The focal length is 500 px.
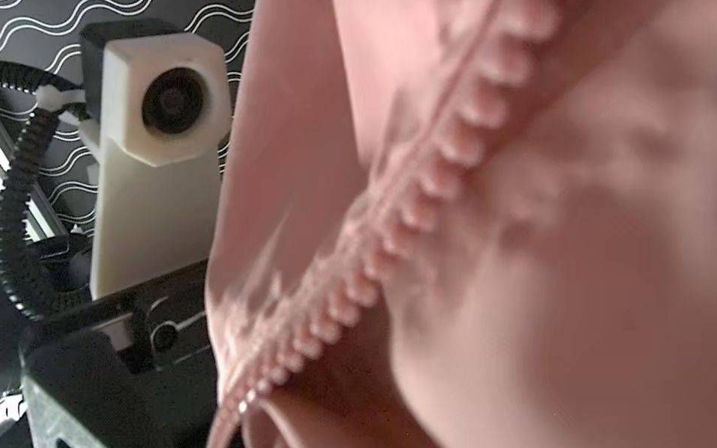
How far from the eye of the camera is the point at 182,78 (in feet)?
0.438

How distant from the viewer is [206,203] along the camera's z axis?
0.536 ft

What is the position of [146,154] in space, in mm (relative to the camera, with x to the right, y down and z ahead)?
(-61, -18, 135)

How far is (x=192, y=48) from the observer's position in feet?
0.432

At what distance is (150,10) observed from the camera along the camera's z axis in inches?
19.23

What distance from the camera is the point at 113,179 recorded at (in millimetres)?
139

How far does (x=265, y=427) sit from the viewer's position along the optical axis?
0.279 feet

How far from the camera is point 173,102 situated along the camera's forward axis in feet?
0.447

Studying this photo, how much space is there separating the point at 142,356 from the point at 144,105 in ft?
0.244

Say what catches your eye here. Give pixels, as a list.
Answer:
- zipper teeth [493,97]

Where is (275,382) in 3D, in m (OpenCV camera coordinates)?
(-0.015, 0.025, 0.091)

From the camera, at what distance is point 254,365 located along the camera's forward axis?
92 mm
